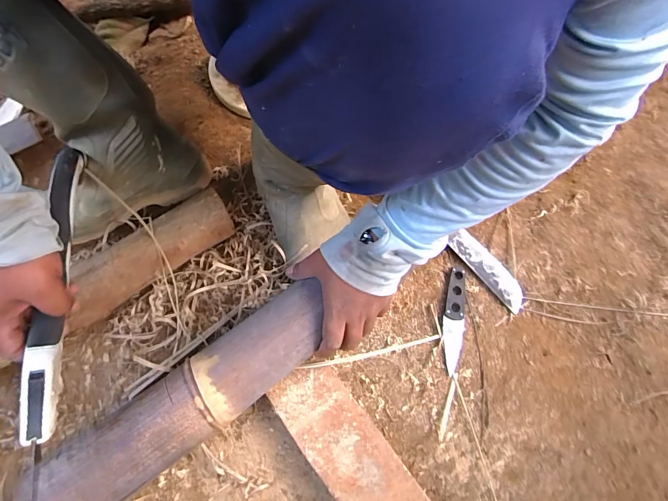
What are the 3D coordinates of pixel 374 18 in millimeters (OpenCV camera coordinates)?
(15, -87, 136)

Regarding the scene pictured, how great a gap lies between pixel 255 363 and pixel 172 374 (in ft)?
0.30

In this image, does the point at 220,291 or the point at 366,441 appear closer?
the point at 366,441

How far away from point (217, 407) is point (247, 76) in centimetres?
32.1

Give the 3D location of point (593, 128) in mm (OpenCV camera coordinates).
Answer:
(174, -82, 243)

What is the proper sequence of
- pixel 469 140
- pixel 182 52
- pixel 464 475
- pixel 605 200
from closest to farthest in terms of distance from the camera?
pixel 469 140, pixel 464 475, pixel 605 200, pixel 182 52

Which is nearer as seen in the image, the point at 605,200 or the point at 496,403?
the point at 496,403

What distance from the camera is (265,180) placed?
1.529 feet

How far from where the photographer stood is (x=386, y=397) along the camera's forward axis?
482mm

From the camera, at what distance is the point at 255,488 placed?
0.42 metres

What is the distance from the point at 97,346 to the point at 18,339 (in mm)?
163

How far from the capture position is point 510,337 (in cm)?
52.0

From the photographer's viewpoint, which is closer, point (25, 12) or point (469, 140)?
point (469, 140)

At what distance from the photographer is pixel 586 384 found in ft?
1.63

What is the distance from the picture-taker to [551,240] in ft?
1.87

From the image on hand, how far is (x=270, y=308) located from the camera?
1.376ft

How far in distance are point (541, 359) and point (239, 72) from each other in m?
0.53

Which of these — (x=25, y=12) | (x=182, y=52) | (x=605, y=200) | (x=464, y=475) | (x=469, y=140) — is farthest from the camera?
(x=182, y=52)

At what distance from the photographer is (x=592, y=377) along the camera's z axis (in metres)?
0.50

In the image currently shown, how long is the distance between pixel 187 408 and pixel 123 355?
0.17 metres

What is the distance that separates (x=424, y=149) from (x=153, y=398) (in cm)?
36.5

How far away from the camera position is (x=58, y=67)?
0.38 m

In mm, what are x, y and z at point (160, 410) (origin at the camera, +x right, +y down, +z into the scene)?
(-175, 162, 366)
